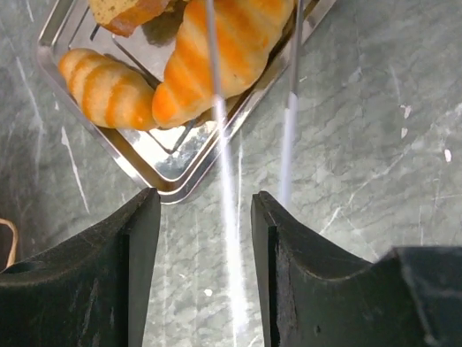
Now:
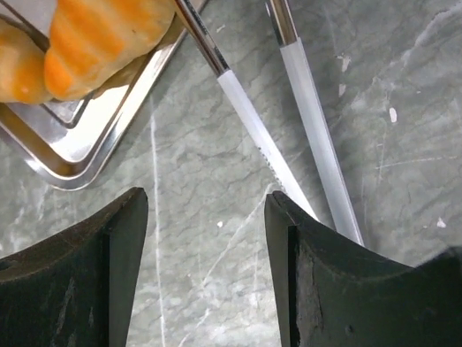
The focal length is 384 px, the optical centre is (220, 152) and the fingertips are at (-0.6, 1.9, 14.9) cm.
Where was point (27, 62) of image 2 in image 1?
[144, 97]
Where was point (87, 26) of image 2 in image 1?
[198, 68]
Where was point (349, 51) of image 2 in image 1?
[411, 102]
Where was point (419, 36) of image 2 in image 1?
out of view
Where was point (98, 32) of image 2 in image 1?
[206, 74]
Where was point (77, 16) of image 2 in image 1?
[191, 60]
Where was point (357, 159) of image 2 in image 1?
[415, 191]
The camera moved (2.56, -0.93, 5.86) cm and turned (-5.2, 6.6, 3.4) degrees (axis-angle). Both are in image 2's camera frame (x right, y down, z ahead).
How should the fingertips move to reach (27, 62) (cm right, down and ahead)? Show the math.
Same point in image 1: (144, 97)
Lens distortion: small
Without the rotation = (144, 97) rotated by (5.2, -6.6, -3.4) degrees = (91, 65)
Disparity in x = 91 - 27 = 64 px
Pixels from centre = 91 - 220 = -129 px
Depth = (focal length * move right - pixels from centre * move ahead) / disparity = (384 * 2.56 - (-129) * 5.86) / 64 = (983.04 - (-755.94)) / 64 = 1738.98 / 64 = 27.2 cm
Right of the camera = (x - centre x) * depth / focal length = (27 - 220) * 27.2 / 384 = -13.7 cm
Down from the camera = (y - centre y) * depth / focal length = (62 - 152) * 27.2 / 384 = -6.4 cm
From the fingertips = (right, down, depth) - fingertips = (-13.7, -6.4, 27.2) - (-0.6, 1.9, 14.9) = (-13.1, -8.3, 12.3) cm
Between the fingers? no
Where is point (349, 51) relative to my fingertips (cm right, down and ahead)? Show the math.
Same point in image 1: (411, 102)
Lens distortion: small
Without the rotation = (411, 102) rotated by (5.2, -6.6, -3.4) degrees = (357, 60)
Disparity in y = 60 - 51 = 9 px, too small to triangulate
Depth ~ 21.9 cm
Right of the camera = (x - centre x) * depth / focal length = (349 - 220) * 21.9 / 384 = 7.4 cm
Down from the camera = (y - centre y) * depth / focal length = (51 - 152) * 21.9 / 384 = -5.8 cm
From the fingertips = (right, down, depth) - fingertips = (7.4, -5.8, 21.9) - (-0.6, 1.9, 14.9) = (8.0, -7.7, 7.0) cm
Between the fingers? no
